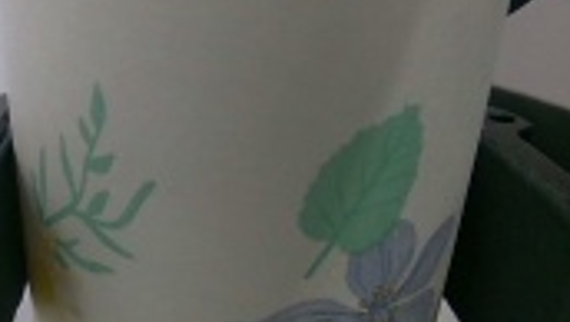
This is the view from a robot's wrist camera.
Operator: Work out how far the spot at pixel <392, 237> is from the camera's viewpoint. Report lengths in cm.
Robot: approx. 7.3 cm
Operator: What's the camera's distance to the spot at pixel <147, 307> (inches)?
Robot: approx. 2.8 in
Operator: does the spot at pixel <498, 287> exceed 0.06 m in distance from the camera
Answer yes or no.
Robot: yes
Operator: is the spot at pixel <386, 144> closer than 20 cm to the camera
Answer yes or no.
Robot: yes
